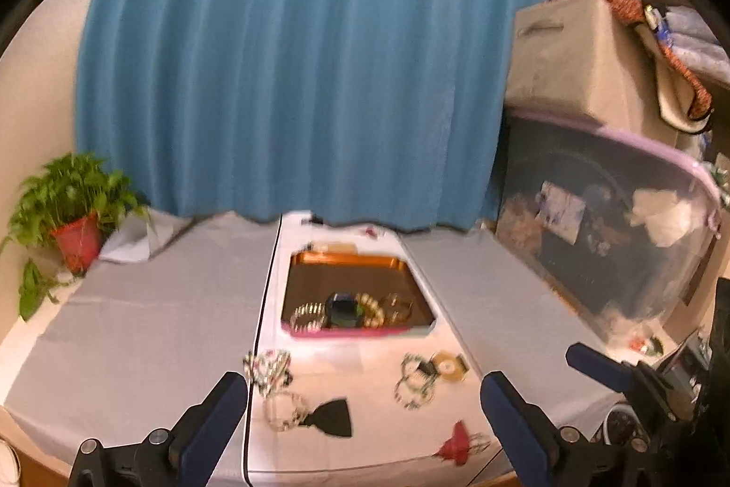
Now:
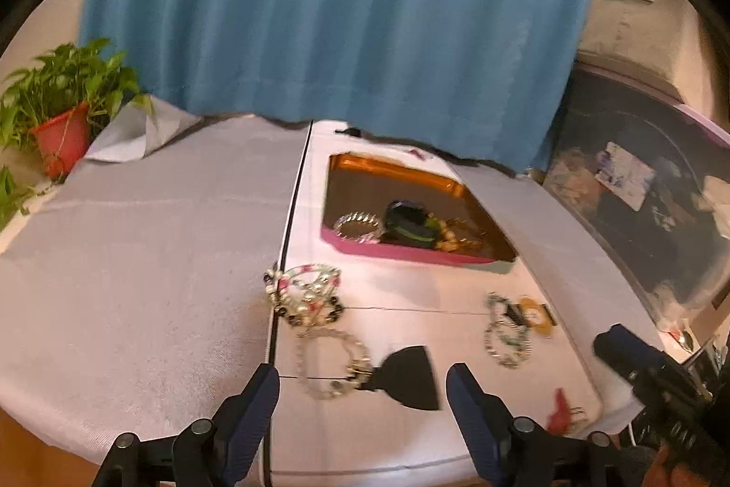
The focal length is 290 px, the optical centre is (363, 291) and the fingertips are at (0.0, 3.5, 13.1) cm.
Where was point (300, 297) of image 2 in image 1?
[265, 372]
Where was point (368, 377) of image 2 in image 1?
[306, 418]
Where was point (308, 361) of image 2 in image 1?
[269, 410]
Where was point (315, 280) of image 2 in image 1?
[275, 360]
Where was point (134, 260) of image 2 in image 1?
[155, 349]
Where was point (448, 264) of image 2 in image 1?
[374, 336]
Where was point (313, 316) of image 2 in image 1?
[273, 383]
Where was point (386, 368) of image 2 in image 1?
[318, 412]
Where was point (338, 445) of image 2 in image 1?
[285, 457]
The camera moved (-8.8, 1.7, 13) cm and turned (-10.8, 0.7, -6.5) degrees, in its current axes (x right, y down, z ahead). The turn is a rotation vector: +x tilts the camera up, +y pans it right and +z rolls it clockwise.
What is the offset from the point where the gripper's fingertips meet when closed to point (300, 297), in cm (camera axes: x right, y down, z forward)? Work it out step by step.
Same point in image 1: (265, 372)
Lens distortion: too large to triangulate
Depth by eye ~ 22.7 cm
Right of the camera = (x - centre x) * depth / focal length = (300 - 363) * 22.7 / 290 = -4.9 cm
Down from the camera = (y - centre y) * depth / focal length = (297 - 291) * 22.7 / 290 = 0.5 cm
Offset = (right, down, depth) - fingertips = (-4.9, 0.5, 22.7) - (0.0, 3.5, 13.1) = (-4.9, -3.0, 9.6) cm
Between the fingers? no
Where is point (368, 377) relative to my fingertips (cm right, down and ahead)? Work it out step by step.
Same point in image 1: (306, 418)
Lens distortion: too large to triangulate
Depth by eye ~ 20.2 cm
Right of the camera ~ 0.3 cm
Down from the camera ~ 6.2 cm
Offset = (right, down, depth) - fingertips = (0.3, 6.2, 20.2) - (0.0, 3.5, 13.1) = (0.3, 2.7, 7.1) cm
Between the fingers? no
